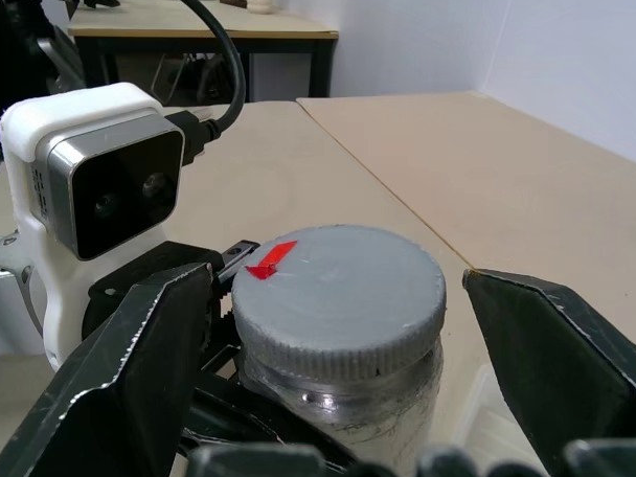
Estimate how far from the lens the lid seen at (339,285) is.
~3.7 inches

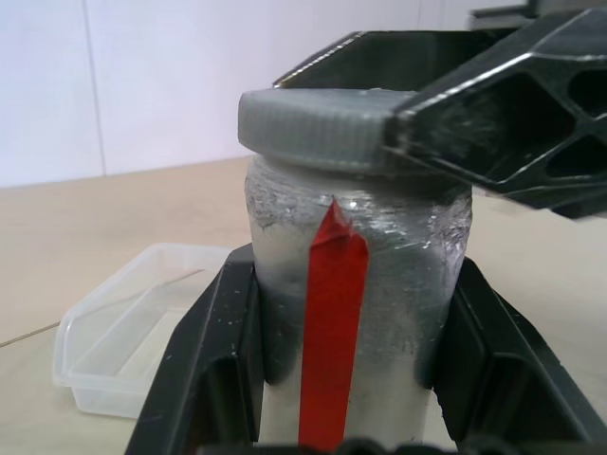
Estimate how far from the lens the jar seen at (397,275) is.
~2.3 inches

